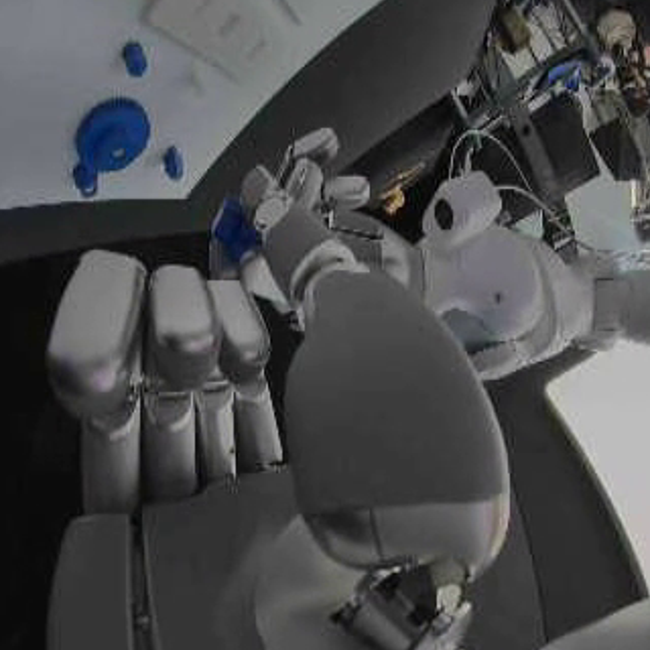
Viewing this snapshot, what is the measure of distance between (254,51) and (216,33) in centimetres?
4.5

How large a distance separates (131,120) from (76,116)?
0.134ft

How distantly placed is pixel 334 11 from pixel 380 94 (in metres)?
0.230

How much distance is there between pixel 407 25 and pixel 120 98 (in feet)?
1.010

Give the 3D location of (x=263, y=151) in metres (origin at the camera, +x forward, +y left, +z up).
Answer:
(0.344, 0.082, 0.195)

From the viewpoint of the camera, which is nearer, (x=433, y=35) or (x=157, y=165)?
(x=157, y=165)

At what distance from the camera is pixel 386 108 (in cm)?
43.7

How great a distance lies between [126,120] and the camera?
13.7cm

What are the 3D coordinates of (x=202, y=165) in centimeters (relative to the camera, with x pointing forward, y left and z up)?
(27.4, 13.9, 15.0)

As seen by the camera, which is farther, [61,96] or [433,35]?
[433,35]

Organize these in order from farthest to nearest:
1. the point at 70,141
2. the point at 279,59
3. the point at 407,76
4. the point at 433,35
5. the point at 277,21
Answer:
the point at 407,76 > the point at 433,35 > the point at 279,59 > the point at 277,21 > the point at 70,141

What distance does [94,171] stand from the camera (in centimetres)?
15.1

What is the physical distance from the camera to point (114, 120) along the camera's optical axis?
5.11 inches

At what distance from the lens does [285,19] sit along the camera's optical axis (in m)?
0.158

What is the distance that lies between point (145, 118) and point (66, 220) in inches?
5.33

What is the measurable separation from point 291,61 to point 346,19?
0.063 m

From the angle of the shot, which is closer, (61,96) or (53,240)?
(61,96)

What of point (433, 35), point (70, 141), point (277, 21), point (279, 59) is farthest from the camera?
point (433, 35)

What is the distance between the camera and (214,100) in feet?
0.646

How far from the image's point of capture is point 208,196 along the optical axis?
0.361 metres

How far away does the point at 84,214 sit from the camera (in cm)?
19.9

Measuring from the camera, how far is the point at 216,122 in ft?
0.743

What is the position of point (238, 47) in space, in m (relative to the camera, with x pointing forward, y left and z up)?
(0.157, 0.059, 0.168)
